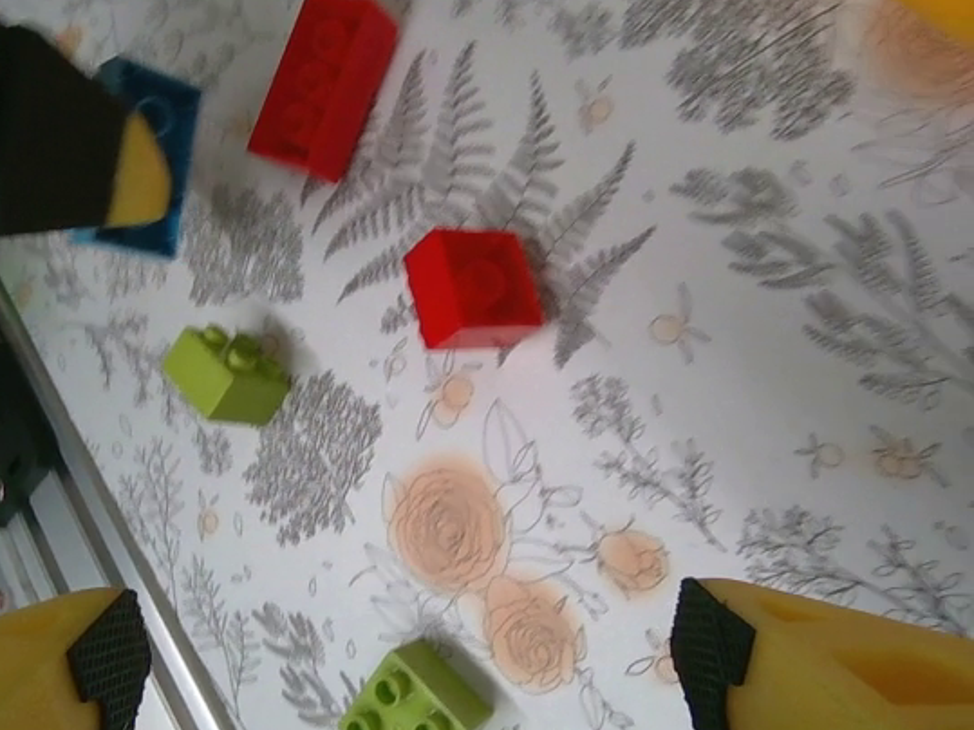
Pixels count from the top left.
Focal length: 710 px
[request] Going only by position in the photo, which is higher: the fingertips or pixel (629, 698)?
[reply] In the photo, the fingertips appear higher than pixel (629, 698).
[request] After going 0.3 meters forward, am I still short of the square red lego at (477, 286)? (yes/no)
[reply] no
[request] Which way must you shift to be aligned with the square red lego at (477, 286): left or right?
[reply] Going by the photo, right.
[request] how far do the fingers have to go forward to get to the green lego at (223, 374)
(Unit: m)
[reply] Looks like 0.143 meters.
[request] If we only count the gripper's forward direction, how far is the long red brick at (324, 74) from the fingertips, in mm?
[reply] 199 millimeters along the approach axis.
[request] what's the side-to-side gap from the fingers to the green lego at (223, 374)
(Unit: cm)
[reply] Probably 6.0 centimeters to the left.
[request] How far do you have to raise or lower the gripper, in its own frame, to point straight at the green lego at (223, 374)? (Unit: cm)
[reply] Move 3.7 centimeters down.
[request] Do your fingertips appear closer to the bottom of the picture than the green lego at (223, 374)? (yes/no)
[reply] Yes.
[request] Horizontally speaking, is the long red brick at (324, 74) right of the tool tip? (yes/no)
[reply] no
